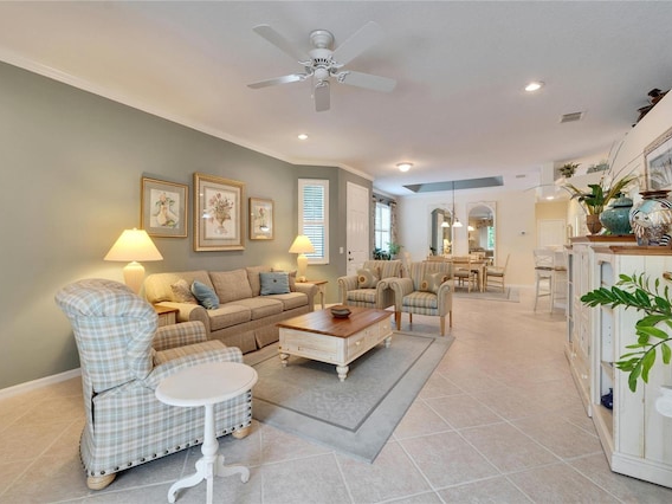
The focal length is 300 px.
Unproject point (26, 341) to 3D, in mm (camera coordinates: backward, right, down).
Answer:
(-2681, -2752, 795)

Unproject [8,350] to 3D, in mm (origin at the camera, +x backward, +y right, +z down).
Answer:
(-2586, -2806, 847)

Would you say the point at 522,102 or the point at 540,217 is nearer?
the point at 522,102

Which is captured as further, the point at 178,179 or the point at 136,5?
the point at 178,179

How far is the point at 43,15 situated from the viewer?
2.16 meters

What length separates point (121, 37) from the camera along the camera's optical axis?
7.76 ft

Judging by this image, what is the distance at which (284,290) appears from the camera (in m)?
4.48

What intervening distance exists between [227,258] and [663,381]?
14.8ft

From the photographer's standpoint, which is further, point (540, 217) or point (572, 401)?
point (540, 217)

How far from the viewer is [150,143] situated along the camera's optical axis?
357 cm

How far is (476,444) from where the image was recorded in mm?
1936

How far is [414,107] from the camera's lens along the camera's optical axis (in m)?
3.57

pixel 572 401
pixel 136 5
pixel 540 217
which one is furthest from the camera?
pixel 540 217

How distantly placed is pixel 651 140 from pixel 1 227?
588 cm

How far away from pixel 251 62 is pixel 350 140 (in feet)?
7.38

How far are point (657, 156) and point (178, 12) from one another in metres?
3.93

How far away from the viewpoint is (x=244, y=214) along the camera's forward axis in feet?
15.6

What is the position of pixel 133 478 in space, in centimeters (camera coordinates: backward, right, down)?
(-166, -112, 125)

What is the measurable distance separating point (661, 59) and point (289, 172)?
15.8ft

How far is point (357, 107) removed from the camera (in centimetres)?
355

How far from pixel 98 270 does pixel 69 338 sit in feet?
2.29

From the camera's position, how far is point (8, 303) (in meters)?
2.59

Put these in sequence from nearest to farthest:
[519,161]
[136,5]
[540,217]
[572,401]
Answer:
[136,5] → [572,401] → [519,161] → [540,217]
